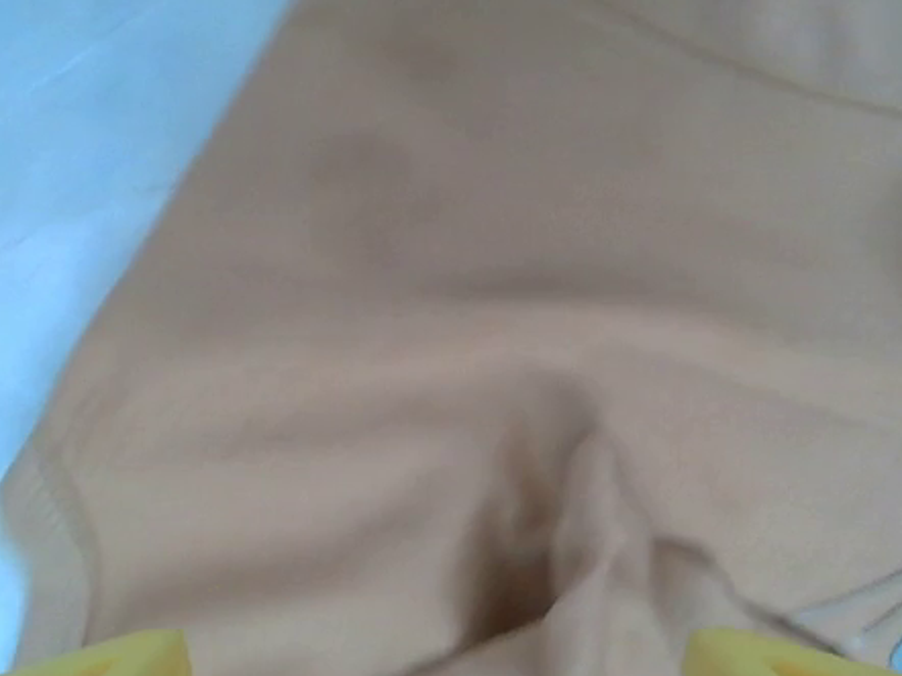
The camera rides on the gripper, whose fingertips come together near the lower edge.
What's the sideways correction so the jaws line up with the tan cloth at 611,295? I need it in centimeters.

Right: 3.3 centimeters.

